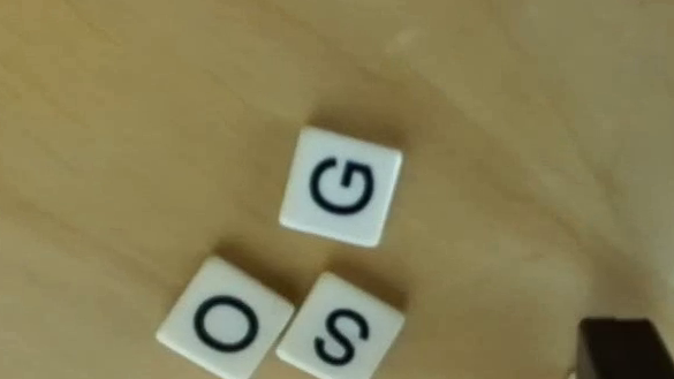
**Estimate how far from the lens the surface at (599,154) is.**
6.3 inches

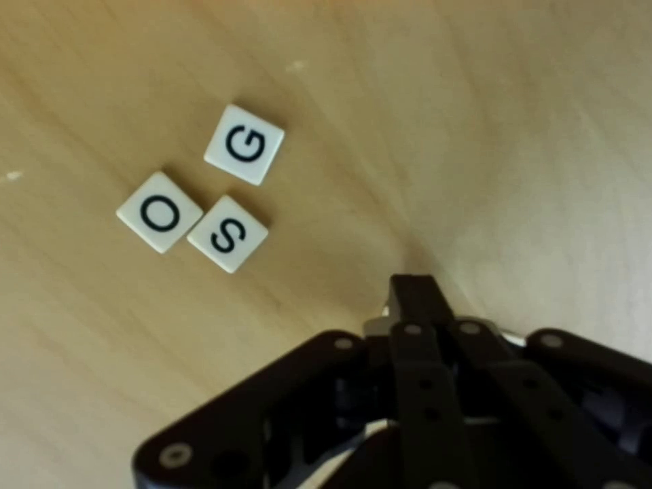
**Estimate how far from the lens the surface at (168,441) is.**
3.5 inches

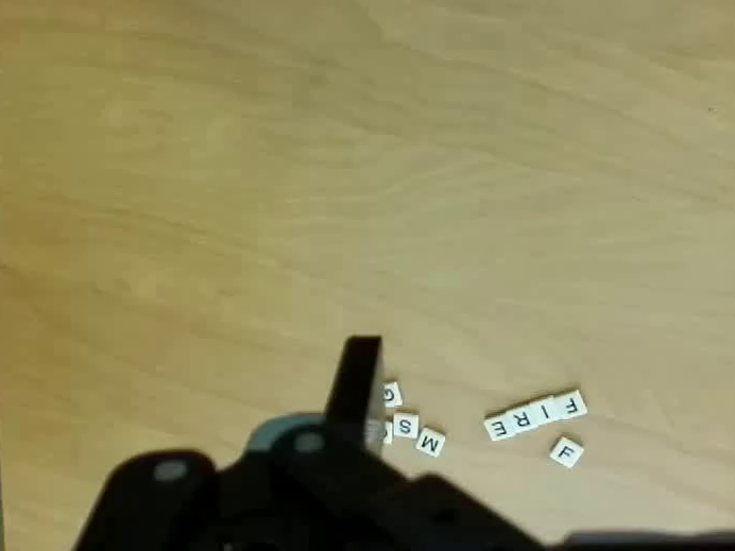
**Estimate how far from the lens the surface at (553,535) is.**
23.7 inches

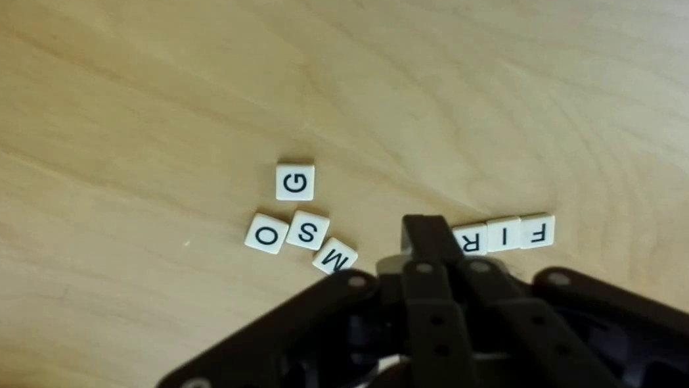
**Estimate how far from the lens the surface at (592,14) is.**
8.7 inches

